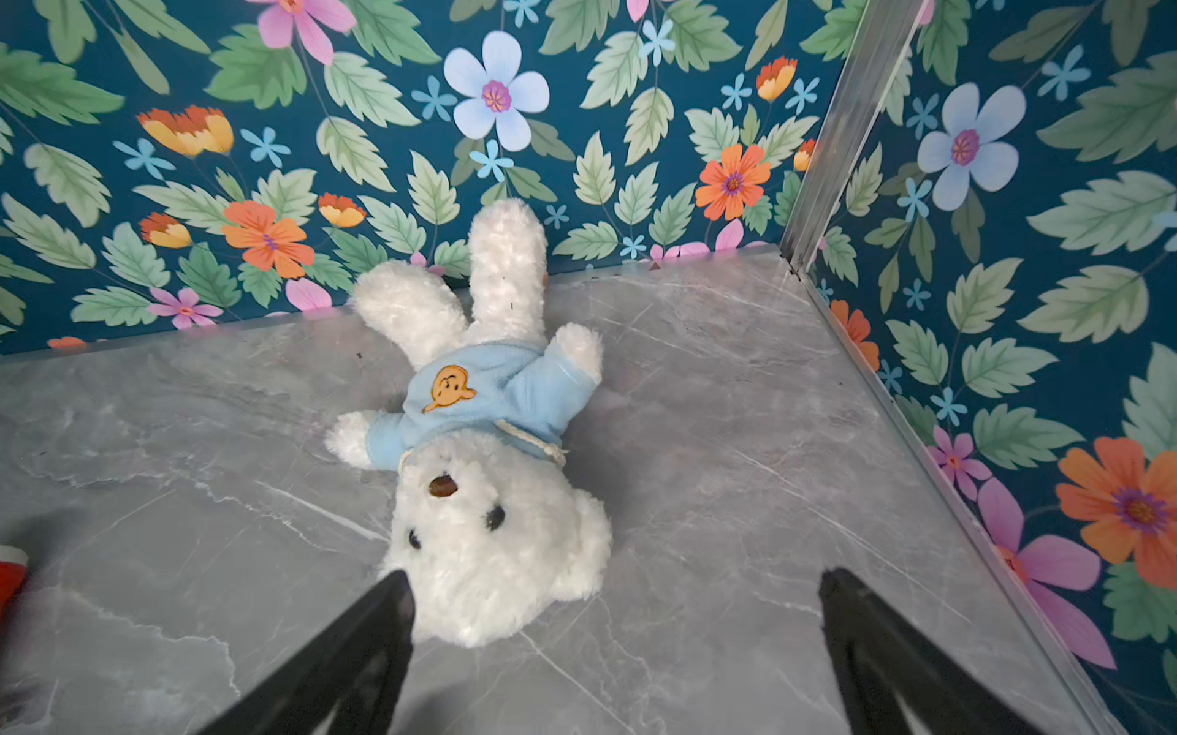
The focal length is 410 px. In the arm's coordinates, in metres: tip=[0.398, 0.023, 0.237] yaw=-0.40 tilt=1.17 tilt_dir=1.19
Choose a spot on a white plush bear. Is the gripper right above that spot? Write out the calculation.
White plush bear: pixel (496, 541)
Going straight down, the gripper lands at: (620, 684)
Offset right in the picture ≈ -0.067 m
Offset up in the picture ≈ 0.054 m
Picture right, in the arm's axes = (cos(yaw), sin(yaw)) = (cos(-0.40), sin(-0.40)) = (0.921, -0.389)
Picture up, in the arm's axes = (-sin(yaw), cos(yaw)) = (0.389, 0.921)
Move = offset right * picture right + offset up * picture up = -0.067 * (0.921, -0.389) + 0.054 * (0.389, 0.921) = (-0.041, 0.076) m
Target = tip + move = (0.398, 0.023) + (-0.041, 0.076) = (0.357, 0.099) m
Distance to move = sqrt((-0.041)^2 + 0.076^2) = 0.086 m
Lined up (within 0.02 m)? 0.086 >= 0.02, so no
